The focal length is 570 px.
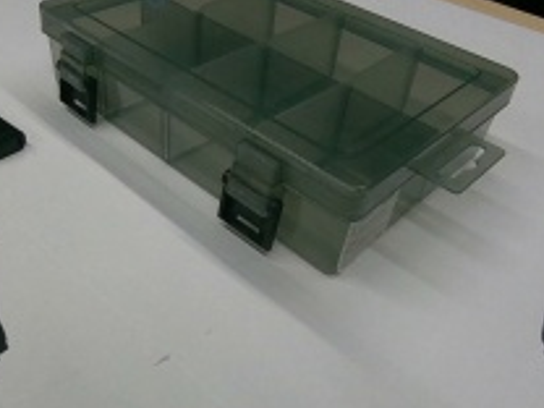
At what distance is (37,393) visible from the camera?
0.562 ft

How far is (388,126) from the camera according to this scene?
24.9cm

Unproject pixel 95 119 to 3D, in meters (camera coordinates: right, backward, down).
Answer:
(-0.088, -0.276, -0.042)

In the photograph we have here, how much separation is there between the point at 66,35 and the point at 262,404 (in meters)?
0.194

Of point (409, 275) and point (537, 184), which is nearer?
point (409, 275)

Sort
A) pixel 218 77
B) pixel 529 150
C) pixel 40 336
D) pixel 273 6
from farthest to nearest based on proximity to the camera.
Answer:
pixel 273 6, pixel 529 150, pixel 218 77, pixel 40 336

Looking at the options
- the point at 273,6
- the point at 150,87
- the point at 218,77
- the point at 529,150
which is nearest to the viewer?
the point at 150,87

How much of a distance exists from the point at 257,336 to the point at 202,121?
8.7 cm

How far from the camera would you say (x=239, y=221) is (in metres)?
0.227

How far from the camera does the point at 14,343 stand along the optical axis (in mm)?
183

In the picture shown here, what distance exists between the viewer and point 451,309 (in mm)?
220

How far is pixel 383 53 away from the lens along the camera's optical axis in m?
0.311

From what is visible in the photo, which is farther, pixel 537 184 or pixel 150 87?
pixel 537 184

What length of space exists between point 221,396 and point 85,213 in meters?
0.100

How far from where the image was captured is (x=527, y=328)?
21.7 cm

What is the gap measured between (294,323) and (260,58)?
0.441 feet

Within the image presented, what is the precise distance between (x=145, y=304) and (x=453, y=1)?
0.443 m

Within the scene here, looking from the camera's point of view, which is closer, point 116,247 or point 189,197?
point 116,247

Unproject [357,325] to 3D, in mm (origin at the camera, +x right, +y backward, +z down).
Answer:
(30, -208, 44)

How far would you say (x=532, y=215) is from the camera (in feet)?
0.880

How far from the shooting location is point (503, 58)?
391 mm

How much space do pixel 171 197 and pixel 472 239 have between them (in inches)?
5.14

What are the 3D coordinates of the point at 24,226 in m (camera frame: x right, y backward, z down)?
(-0.101, -0.223, 0.009)
